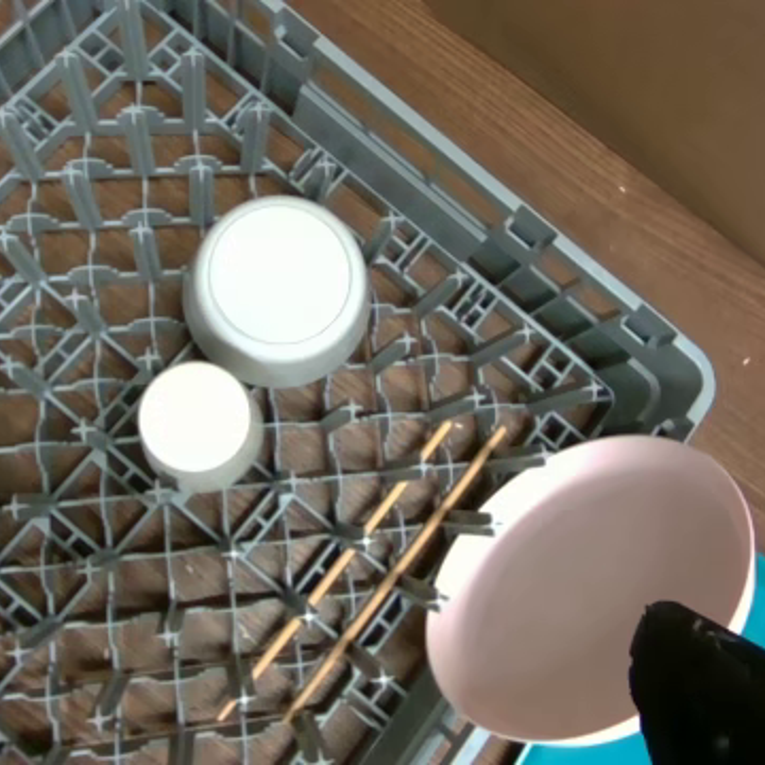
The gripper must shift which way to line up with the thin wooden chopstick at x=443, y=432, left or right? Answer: right
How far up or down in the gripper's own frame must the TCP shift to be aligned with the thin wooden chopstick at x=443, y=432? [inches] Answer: 6.5 down
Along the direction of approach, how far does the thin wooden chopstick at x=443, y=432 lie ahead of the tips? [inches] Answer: 13.4
